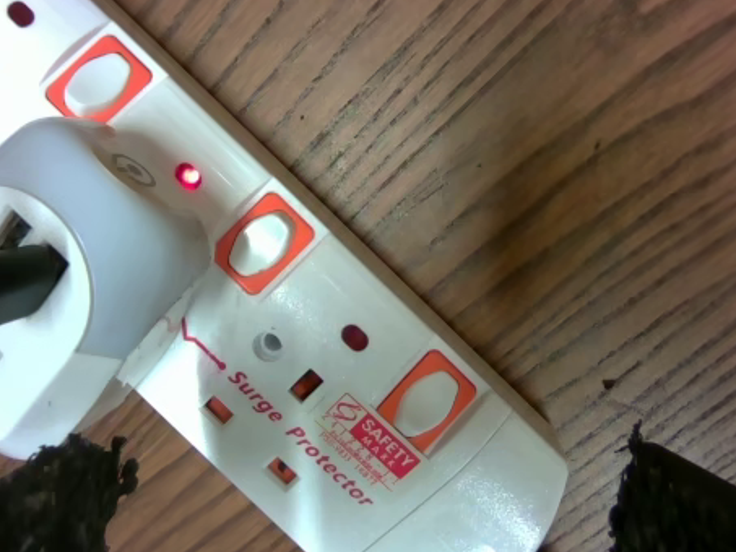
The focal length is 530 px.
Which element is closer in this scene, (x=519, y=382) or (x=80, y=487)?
(x=80, y=487)

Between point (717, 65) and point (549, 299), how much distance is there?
0.068m

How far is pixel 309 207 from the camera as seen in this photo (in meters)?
0.129

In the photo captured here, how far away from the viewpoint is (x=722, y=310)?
0.435 feet

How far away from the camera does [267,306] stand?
125mm

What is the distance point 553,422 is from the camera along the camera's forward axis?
0.476ft

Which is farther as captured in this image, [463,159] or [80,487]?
[463,159]

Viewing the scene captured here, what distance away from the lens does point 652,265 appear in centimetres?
13.3

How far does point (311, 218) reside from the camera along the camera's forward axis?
0.414 feet

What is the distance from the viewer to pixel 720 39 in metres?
0.121

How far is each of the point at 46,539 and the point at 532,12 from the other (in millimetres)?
144

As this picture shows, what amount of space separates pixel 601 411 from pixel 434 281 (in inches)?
2.27

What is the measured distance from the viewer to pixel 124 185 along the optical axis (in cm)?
9.6

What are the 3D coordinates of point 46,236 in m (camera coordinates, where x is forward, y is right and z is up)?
(0.093, -0.057, 0.007)

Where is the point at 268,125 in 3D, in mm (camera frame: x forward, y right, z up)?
(142, -27, 41)

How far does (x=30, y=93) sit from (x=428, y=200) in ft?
0.329

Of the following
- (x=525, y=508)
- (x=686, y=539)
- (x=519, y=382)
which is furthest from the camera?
(x=519, y=382)

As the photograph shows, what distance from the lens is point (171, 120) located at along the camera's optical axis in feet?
0.408

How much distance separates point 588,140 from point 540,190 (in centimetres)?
1.7

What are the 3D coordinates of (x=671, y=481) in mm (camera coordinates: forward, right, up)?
(80, 47, -32)

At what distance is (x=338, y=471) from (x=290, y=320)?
3.9 centimetres

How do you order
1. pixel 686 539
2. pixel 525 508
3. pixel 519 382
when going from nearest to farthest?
1. pixel 686 539
2. pixel 525 508
3. pixel 519 382
